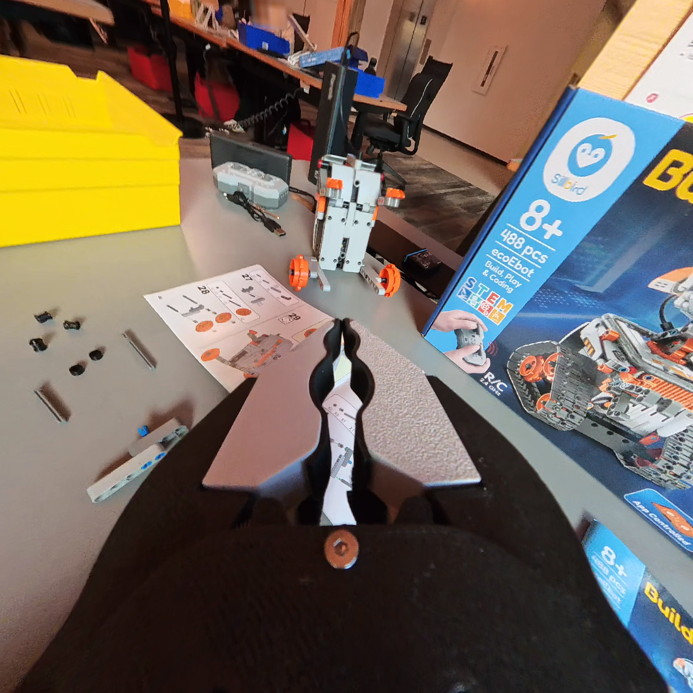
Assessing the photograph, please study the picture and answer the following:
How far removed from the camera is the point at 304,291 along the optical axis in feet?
1.108

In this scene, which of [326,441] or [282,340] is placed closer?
[326,441]

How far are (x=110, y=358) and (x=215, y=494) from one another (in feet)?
0.723

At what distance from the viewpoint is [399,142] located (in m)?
2.604

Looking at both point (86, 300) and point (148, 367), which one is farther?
point (86, 300)

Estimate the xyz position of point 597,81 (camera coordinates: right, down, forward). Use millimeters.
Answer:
(219, -232, 254)

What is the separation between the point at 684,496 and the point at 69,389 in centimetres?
44.7

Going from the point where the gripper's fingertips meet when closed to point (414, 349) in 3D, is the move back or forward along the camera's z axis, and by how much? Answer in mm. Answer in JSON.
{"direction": "forward", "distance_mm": 165}

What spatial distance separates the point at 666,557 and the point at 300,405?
13.09 inches

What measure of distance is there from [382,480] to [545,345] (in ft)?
0.783

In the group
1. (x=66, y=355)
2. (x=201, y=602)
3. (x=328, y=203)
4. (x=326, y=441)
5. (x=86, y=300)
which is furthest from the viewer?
(x=328, y=203)

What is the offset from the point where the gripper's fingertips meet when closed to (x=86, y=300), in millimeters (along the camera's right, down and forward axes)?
(-224, -27, 99)

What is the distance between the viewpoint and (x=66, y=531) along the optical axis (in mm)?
151

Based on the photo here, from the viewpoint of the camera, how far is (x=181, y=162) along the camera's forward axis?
1.602 ft

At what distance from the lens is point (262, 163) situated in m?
0.480

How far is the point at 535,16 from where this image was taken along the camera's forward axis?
481.0 centimetres

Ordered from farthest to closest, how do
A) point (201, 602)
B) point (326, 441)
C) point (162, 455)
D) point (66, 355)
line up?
1. point (66, 355)
2. point (162, 455)
3. point (326, 441)
4. point (201, 602)

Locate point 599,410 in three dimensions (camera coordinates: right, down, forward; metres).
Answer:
(0.204, 0.052, 0.234)

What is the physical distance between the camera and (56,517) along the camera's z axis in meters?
0.153

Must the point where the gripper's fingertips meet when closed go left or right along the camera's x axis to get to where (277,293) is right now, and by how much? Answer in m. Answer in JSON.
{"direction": "left", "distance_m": 0.074}

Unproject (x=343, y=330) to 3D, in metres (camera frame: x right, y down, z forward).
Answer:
(-0.001, -0.007, 0.128)

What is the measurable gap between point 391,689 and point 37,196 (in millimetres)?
397

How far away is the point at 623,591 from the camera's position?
7.70 inches

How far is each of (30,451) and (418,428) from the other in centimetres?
22.7

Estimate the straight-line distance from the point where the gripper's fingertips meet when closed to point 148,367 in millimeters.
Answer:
170

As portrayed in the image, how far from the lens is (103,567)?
2.03 inches

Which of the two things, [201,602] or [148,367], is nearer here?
[201,602]
